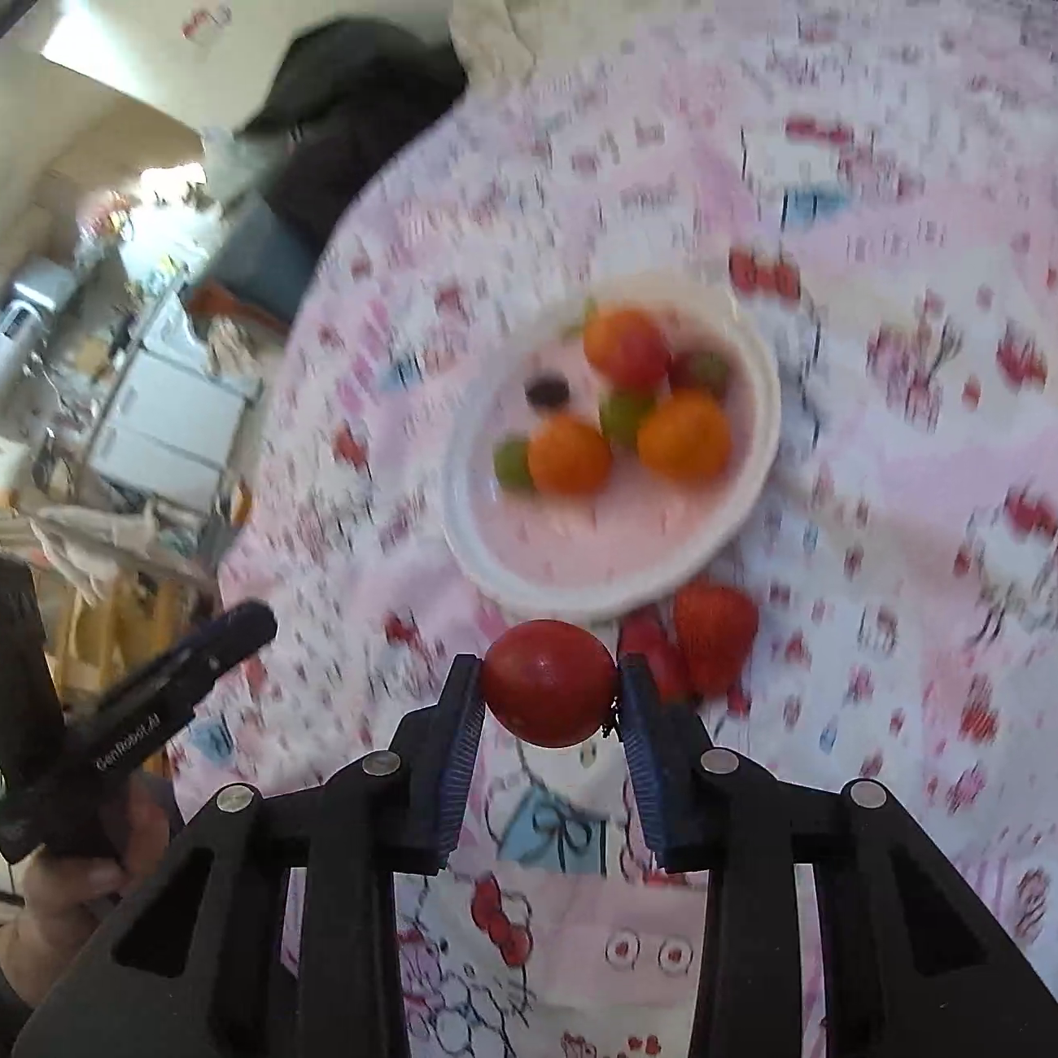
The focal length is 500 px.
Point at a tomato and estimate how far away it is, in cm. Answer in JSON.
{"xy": [548, 682], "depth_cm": 11.0}
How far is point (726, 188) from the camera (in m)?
0.253
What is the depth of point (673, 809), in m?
0.070
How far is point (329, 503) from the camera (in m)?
0.381
